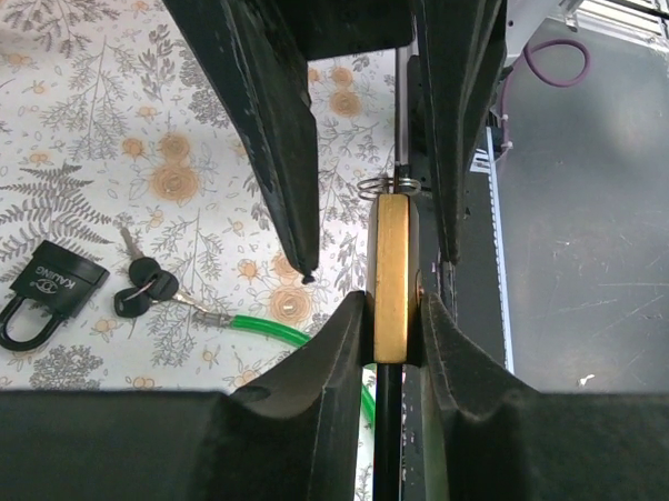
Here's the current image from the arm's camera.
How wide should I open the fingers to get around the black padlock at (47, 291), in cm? Approx. 5.3 cm.
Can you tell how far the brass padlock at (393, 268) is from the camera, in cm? Approx. 12.5 cm.
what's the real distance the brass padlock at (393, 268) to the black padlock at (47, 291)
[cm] Approx. 39.6 cm.
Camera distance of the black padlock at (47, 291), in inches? Approx. 15.4 in.
